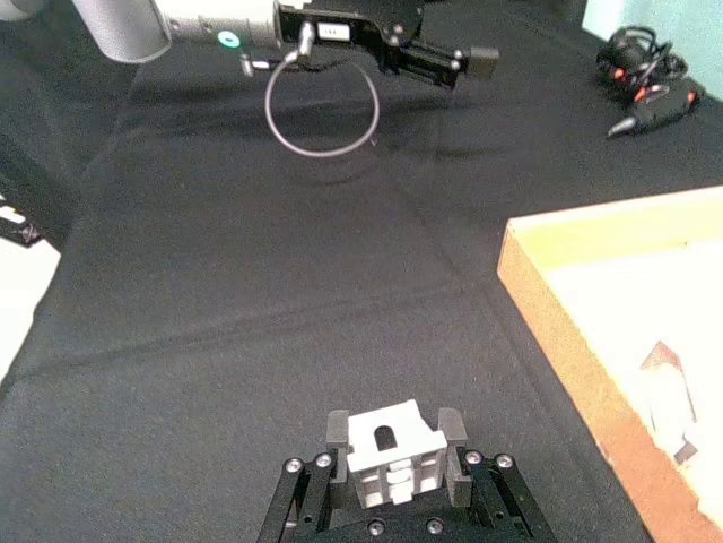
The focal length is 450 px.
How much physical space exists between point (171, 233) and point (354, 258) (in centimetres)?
13.4

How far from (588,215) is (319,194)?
0.187 meters

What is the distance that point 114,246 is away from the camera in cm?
30.9

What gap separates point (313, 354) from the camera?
0.781ft

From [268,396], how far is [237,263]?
103 millimetres

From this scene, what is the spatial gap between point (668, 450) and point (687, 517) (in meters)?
0.021

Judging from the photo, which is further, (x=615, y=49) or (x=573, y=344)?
(x=615, y=49)

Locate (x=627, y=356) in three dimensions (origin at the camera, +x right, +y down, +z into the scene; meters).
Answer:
(0.139, 0.044, 0.230)

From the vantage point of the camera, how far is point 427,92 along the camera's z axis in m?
0.465

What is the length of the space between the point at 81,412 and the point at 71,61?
2.664ft

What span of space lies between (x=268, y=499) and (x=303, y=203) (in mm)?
209

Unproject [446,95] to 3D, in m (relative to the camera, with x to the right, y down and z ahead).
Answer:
(0.089, -0.183, 0.460)

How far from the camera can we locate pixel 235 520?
18.1 cm

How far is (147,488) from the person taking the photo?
0.630 feet

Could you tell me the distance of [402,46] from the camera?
0.928ft

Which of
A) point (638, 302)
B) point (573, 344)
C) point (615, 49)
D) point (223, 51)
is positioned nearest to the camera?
point (573, 344)

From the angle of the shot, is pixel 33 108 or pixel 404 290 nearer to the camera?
pixel 404 290

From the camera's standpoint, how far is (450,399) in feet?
0.709

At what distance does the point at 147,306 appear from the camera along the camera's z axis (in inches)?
10.55

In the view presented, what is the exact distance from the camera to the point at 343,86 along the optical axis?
0.479 m

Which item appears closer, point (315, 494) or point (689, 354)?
point (315, 494)

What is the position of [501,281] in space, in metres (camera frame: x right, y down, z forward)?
(0.085, 0.005, 0.270)

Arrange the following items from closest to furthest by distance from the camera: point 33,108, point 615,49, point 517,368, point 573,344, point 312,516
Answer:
point 312,516 < point 573,344 < point 517,368 < point 615,49 < point 33,108
